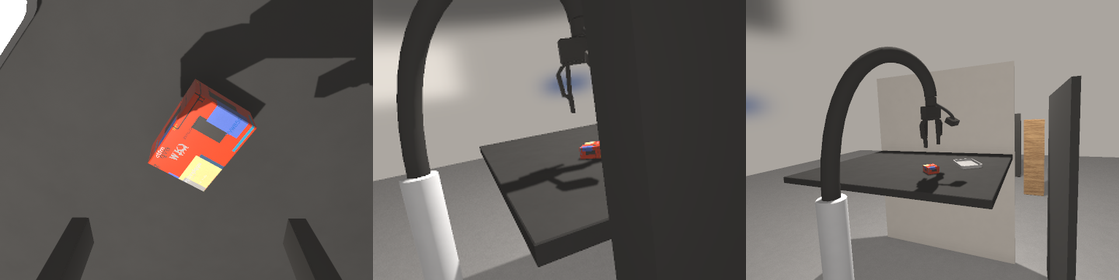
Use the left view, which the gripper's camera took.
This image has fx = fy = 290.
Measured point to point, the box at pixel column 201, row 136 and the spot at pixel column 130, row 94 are 6.8 cm apart.
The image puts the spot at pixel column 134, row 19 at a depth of 20.3 cm.
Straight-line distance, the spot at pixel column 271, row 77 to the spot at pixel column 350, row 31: 6.0 cm.
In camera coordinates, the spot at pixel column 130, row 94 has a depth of 23.0 cm.
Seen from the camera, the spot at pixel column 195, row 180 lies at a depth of 23.3 cm.
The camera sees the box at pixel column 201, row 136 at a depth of 21.3 cm.
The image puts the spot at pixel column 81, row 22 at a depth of 20.4 cm.
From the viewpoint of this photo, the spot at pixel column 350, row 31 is 20.5 cm away.
